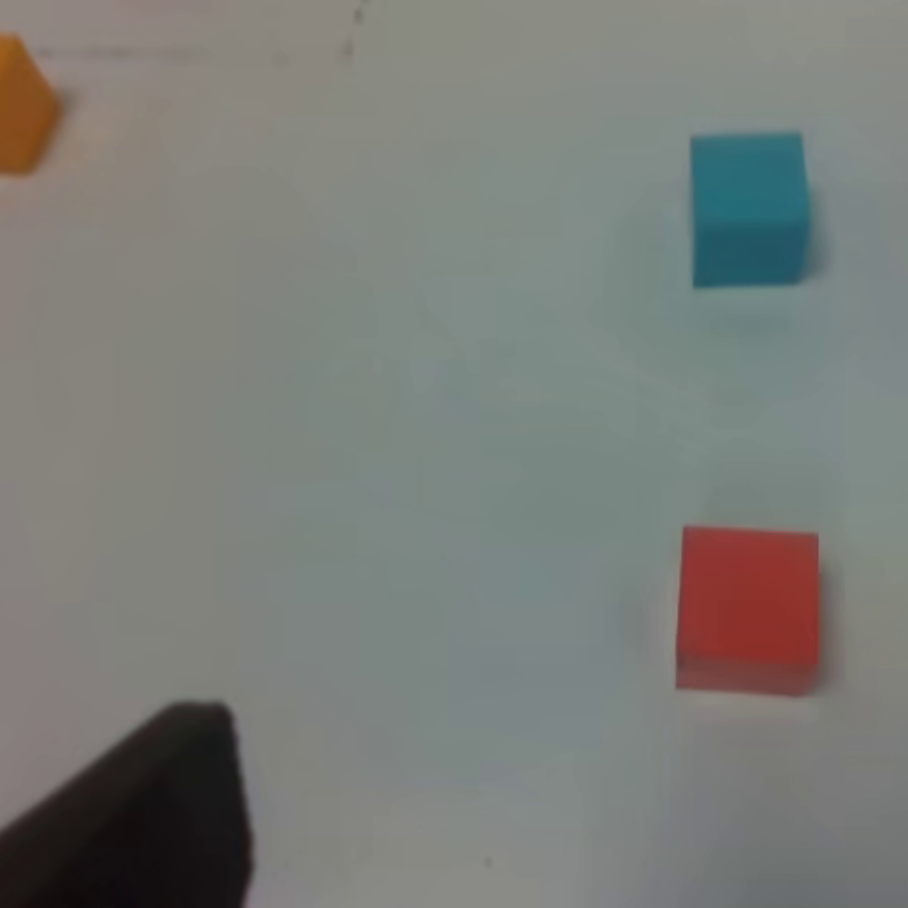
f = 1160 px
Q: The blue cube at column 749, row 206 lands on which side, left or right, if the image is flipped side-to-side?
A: left
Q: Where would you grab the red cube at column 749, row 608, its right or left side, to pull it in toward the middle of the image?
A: left
